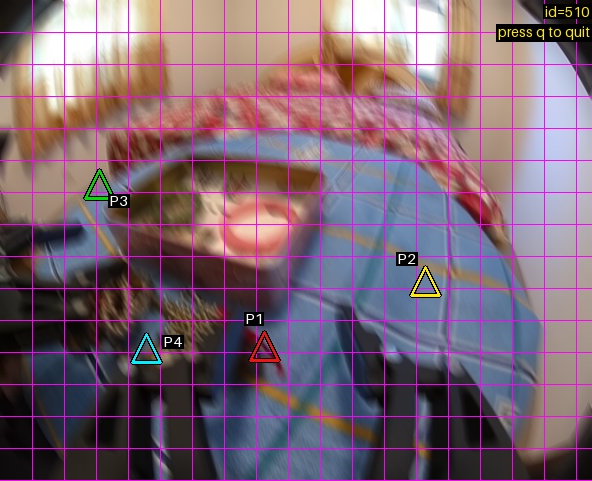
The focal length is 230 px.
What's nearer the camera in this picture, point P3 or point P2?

point P2

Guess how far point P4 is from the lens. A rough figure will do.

133 millimeters

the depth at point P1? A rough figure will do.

138 millimeters

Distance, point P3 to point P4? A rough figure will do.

2139 millimeters

